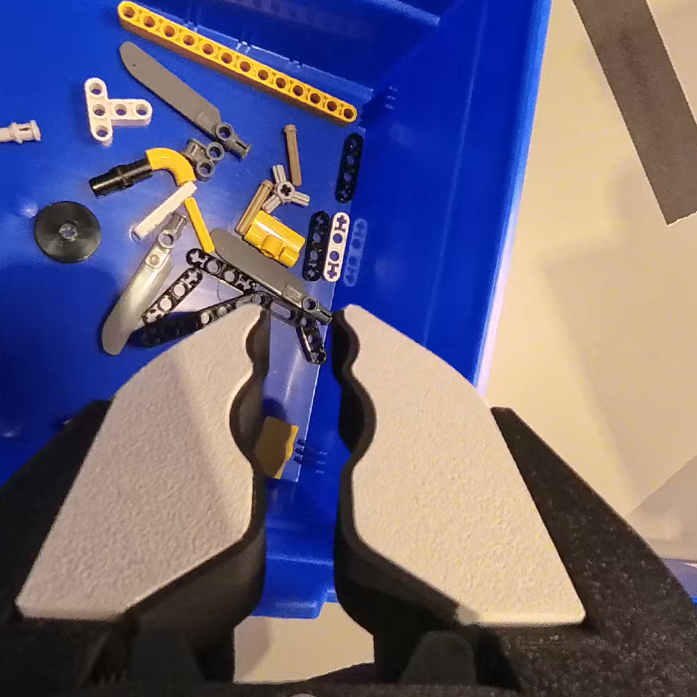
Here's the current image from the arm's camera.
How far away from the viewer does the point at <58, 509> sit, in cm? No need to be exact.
Approx. 7cm

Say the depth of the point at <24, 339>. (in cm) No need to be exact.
Approx. 20cm

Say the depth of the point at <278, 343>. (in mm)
Approx. 240mm

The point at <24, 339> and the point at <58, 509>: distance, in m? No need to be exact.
Approx. 0.16m

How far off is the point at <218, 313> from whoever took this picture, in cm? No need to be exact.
Approx. 22cm

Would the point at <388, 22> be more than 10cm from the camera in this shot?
Yes

